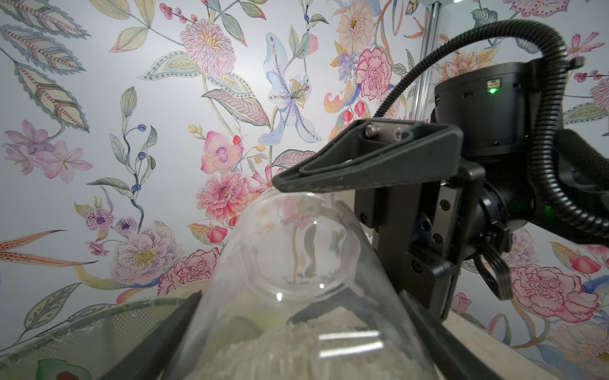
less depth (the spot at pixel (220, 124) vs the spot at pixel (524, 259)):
The spot at pixel (220, 124)
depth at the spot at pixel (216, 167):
472 mm
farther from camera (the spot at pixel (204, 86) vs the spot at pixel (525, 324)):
The spot at pixel (525, 324)
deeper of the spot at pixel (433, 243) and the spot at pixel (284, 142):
The spot at pixel (284, 142)
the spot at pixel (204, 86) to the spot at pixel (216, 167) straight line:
157 mm
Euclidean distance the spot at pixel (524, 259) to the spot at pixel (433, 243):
747 mm
